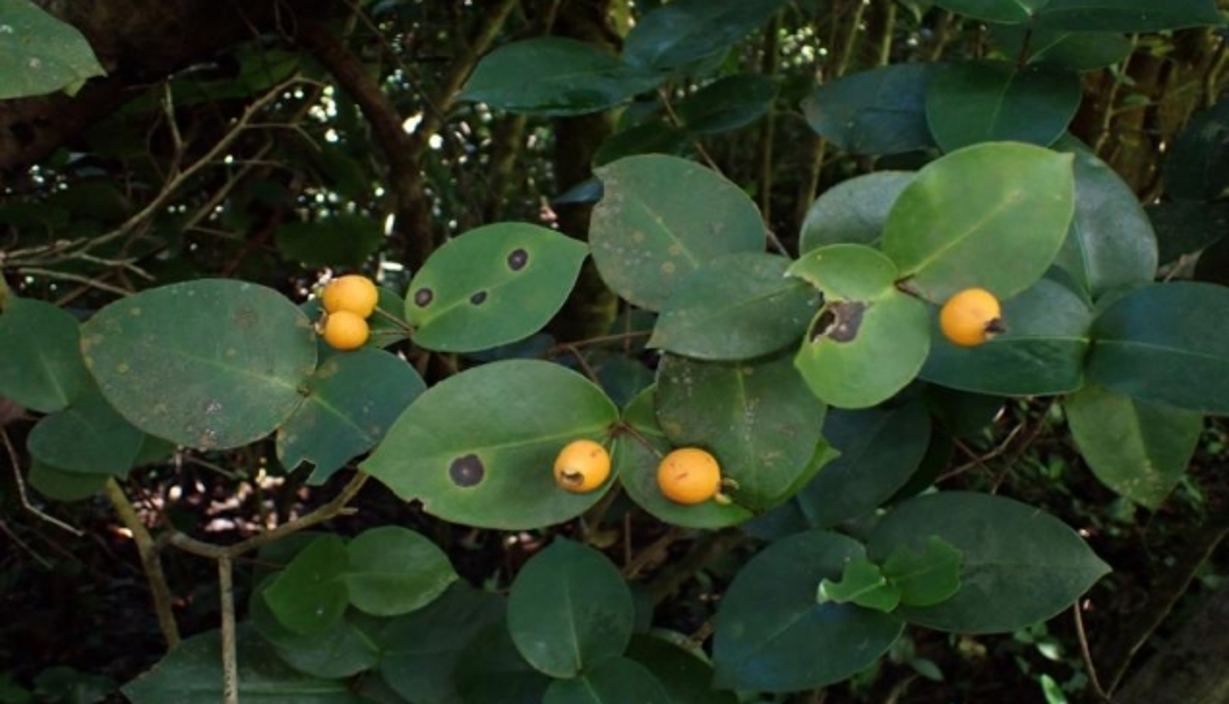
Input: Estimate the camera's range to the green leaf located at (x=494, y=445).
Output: 0.403 m.
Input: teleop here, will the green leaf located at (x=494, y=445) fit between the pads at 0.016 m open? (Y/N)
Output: N.
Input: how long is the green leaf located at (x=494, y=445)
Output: 0.055 m.
